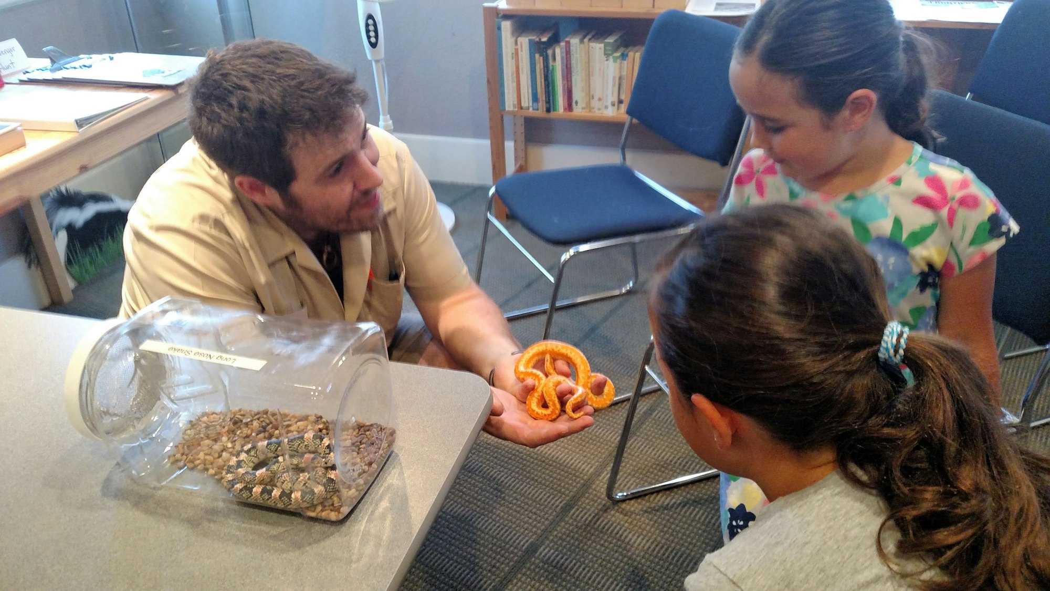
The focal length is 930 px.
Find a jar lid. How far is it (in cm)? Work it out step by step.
Position in the image: (79, 372)
Edge pixels: (73, 427), (95, 324)
Span in the image = √((95 - 73)² + (427 - 324)²) = 105 px
Physical span ≈ 10.3 cm
Depth = focal length × physical span / span in the image = 930 × 10.3 / 105 = 91.2 cm
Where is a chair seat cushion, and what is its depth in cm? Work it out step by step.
Position in the image: (590, 204)
Edge pixels: (500, 198), (701, 215)
Span in the image = √((701 - 500)² + (215 - 198)²) = 202 px
Physical span ≈ 39.3 cm
Depth = focal length × physical span / span in the image = 930 × 39.3 / 202 = 180.9 cm
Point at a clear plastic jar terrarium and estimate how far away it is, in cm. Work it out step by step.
Position in the image: (238, 405)
Edge pixels: (68, 376), (392, 430)
Span in the image = √((392 - 68)² + (430 - 376)²) = 328 px
Physical span ≈ 33.5 cm
Depth = focal length × physical span / span in the image = 930 × 33.5 / 328 = 95.0 cm
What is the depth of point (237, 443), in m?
0.92
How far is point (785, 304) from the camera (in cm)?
87.5
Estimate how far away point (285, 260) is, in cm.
129.3
